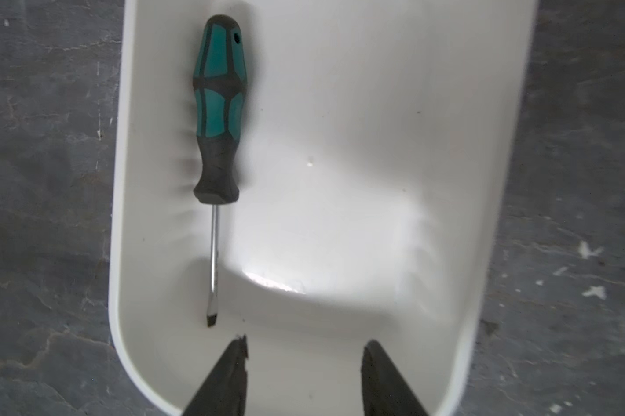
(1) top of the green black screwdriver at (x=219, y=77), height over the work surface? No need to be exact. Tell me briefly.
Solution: It reaches 3 centimetres.
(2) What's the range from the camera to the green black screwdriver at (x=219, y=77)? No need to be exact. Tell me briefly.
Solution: 16 centimetres.
